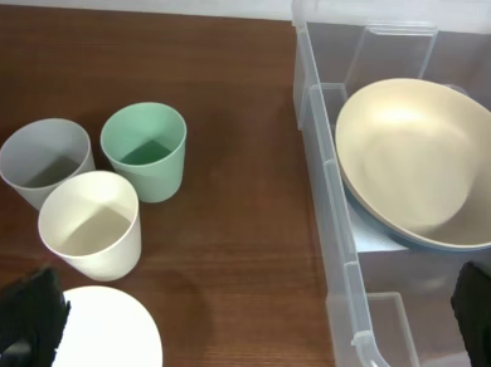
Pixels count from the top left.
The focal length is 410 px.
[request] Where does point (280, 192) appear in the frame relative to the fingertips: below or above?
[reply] above
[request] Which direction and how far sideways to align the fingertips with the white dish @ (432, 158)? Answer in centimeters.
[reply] 19.7 centimeters to the right
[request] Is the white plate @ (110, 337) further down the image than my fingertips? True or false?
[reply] true
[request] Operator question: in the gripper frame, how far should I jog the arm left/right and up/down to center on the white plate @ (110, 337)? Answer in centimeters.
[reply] 12.4 centimeters to the left, 21.6 centimeters down
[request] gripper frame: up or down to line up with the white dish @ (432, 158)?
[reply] down
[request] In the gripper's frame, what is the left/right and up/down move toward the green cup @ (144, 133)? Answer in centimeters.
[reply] 12.3 centimeters to the left, 10.5 centimeters down
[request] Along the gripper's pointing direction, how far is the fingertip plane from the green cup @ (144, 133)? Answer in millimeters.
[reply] 309 millimeters
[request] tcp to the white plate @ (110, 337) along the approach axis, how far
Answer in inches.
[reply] 6.1 inches
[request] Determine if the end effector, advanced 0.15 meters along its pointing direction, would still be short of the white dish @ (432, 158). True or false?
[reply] true
